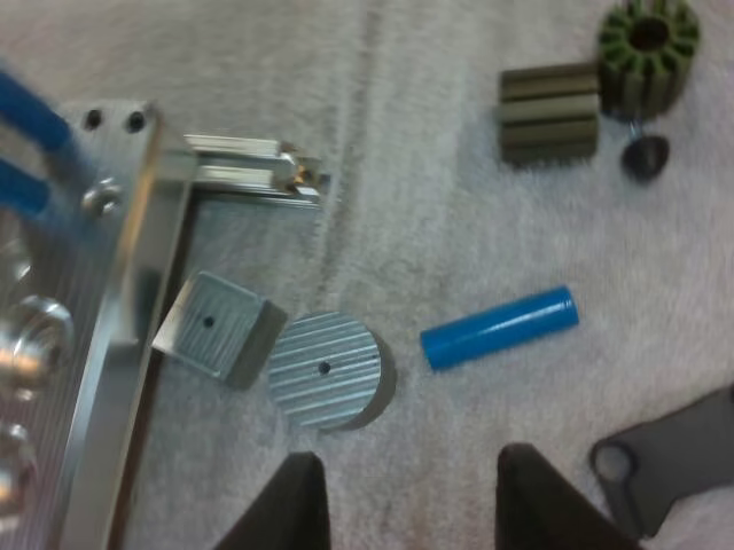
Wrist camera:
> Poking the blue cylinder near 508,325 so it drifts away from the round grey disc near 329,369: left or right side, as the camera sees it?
left
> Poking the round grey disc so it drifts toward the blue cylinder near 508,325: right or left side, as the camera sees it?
left
